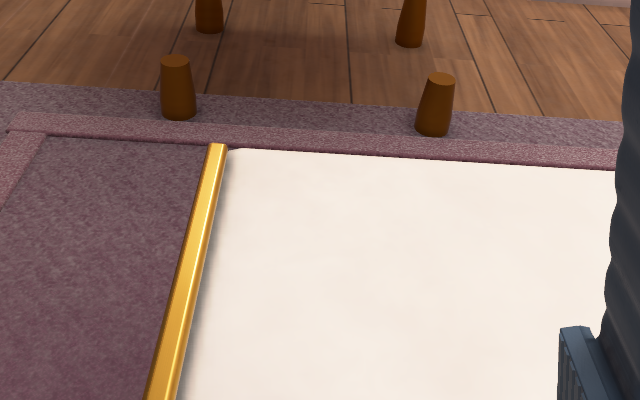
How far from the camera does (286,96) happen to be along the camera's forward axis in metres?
1.504

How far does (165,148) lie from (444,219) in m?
0.906

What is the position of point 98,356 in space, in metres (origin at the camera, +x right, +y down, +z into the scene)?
(-0.318, 0.225, 0.878)

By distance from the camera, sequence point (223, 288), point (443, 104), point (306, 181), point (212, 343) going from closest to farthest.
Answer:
point (212, 343)
point (223, 288)
point (306, 181)
point (443, 104)

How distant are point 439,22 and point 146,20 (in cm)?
89.4

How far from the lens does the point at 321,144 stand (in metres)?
1.315

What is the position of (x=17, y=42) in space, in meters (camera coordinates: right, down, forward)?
(-0.801, -0.417, 1.619)

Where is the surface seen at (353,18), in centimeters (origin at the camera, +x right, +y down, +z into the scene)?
(10.4, -56.4, 190.0)

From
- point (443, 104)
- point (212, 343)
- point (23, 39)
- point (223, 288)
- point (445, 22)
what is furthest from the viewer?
point (445, 22)

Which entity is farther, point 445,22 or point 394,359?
point 445,22

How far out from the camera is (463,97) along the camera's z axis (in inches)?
61.58

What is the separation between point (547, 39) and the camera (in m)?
1.883

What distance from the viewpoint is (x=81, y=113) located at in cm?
135.9

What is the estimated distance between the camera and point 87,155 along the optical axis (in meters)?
1.242

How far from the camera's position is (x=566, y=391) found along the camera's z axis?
191mm

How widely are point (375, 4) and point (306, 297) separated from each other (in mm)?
1746

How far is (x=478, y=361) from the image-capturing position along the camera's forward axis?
38.5 cm

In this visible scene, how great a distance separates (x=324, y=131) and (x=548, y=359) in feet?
3.306

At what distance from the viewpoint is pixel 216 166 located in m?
0.501

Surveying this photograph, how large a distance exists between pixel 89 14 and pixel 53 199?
0.867 meters

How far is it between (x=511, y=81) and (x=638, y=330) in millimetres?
1608

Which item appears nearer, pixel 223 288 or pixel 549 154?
pixel 223 288

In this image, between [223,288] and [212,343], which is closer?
[212,343]
